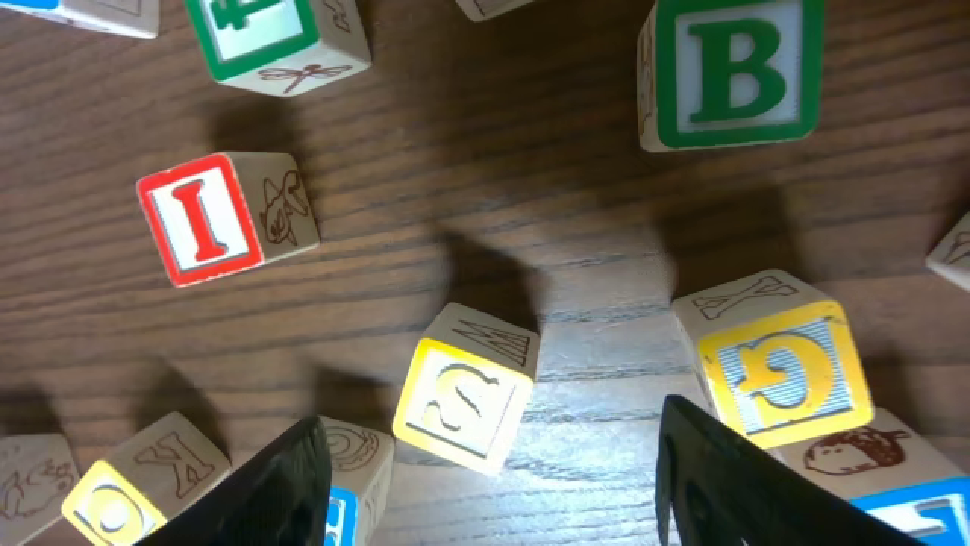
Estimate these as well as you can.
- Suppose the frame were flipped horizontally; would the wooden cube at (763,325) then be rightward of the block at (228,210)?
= no
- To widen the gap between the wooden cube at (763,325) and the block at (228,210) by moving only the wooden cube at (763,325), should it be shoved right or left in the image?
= right
